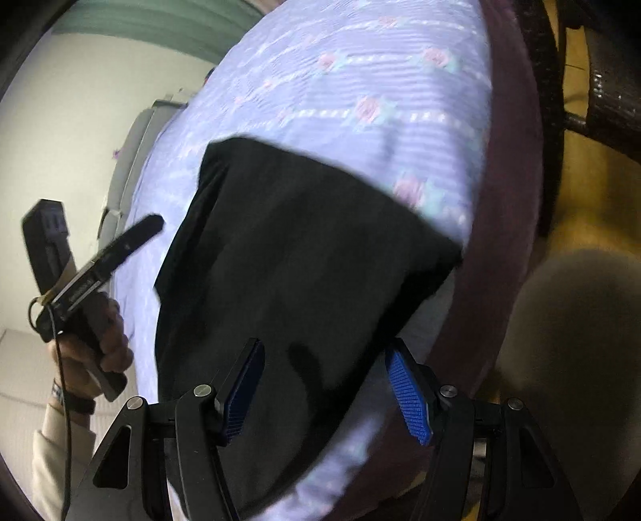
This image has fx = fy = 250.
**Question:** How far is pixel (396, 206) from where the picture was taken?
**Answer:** Close to 10 cm.

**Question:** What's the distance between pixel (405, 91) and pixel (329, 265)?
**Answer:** My estimate is 10 cm.

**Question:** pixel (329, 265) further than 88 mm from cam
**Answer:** Yes

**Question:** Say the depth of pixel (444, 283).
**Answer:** It's roughly 10 cm from the lens.

